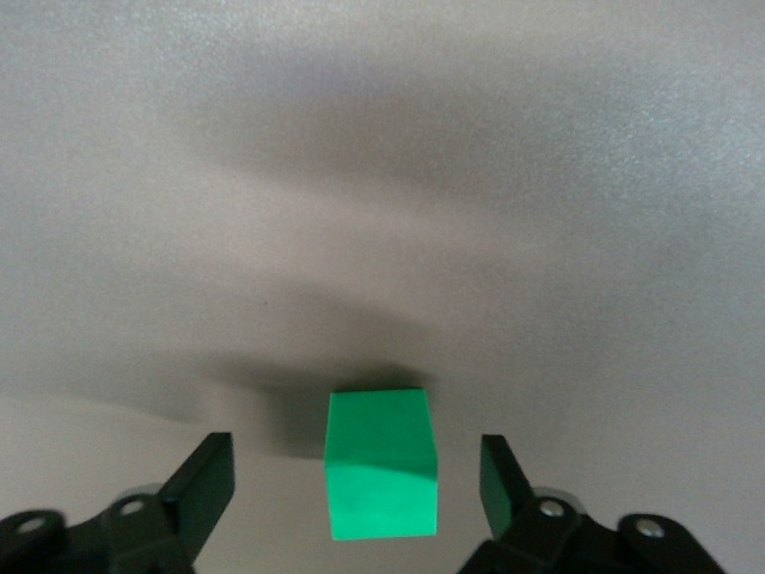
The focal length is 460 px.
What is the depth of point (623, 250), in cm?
14.7
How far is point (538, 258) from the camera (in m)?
0.148
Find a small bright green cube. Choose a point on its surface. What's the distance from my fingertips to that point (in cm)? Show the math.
Where the fingertips would meet: at (356, 467), depth ≈ 16.4 cm
Small bright green cube: at (380, 459), depth ≈ 14.1 cm
Forward = object depth − fingertip depth = 14.1 − 16.4 = -2.3 cm
Right of the fingertips ≈ 0.9 cm
Down from the fingertips ≈ -1.1 cm
Total distance = √(forward² + right² + down²) = √((-2.3)² + 0.9² + (-1.1)²) = 2.7 cm
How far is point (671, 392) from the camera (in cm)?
17.2
